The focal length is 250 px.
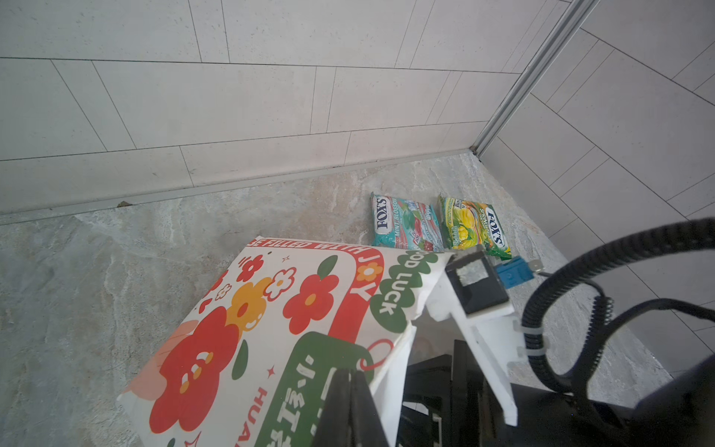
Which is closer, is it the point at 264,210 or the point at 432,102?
the point at 264,210

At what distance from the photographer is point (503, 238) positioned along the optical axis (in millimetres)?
565

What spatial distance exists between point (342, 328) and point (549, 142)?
2.465 feet

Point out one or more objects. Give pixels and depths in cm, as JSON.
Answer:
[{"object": "teal-red snack", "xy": [406, 226], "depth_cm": 52.3}, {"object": "green-yellow snack", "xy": [474, 226], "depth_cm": 56.4}]

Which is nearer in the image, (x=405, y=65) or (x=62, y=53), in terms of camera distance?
(x=62, y=53)

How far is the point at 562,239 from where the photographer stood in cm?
64.7

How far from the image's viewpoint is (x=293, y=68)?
1.318 ft

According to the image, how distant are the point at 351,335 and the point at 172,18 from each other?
0.401m

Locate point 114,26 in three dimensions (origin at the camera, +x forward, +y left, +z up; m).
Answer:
(0.288, 0.265, 0.230)

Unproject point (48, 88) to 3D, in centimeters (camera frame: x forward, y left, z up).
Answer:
(30.4, 36.1, 17.2)

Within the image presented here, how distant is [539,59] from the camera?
59.5cm

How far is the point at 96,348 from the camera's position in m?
0.310

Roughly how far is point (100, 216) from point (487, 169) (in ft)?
3.069

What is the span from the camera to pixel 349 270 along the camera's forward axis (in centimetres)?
18.8

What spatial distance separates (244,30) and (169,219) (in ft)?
0.970

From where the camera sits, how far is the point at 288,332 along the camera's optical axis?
6.77 inches

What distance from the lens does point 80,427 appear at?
0.270 meters
